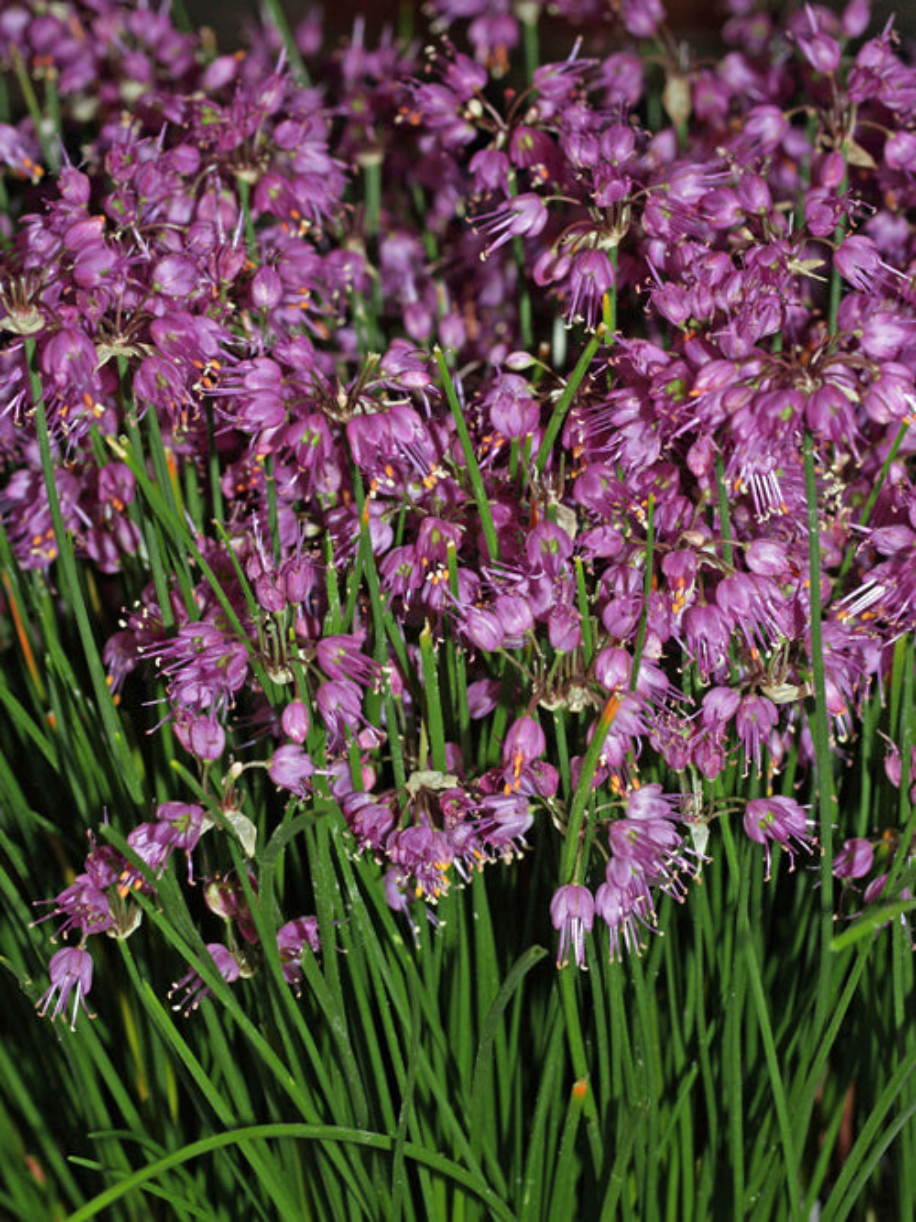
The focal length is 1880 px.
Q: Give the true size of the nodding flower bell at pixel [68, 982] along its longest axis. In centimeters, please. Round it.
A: Approximately 1 centimeter.
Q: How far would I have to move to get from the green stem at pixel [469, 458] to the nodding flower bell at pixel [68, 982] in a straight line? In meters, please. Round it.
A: Approximately 0.09 meters.
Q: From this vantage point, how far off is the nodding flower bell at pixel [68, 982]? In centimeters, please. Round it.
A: Approximately 27 centimeters.
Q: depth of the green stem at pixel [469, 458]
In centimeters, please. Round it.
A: Approximately 25 centimeters.
